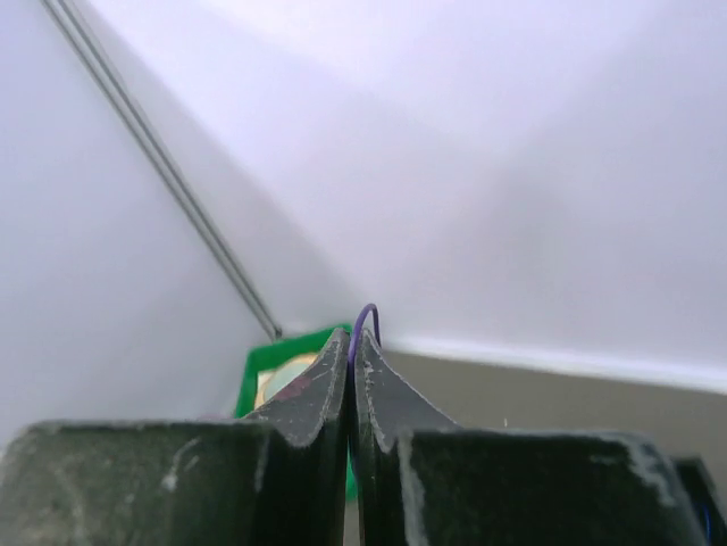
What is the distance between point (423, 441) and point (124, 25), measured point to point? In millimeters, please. My estimate is 888 mm.
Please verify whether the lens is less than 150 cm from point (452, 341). Yes
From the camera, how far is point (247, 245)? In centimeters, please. That's 97.1 cm.
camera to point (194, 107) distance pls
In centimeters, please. About 76.8 cm from the camera.
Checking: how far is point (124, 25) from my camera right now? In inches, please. About 28.0 in.
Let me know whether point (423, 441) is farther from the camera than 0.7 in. Yes
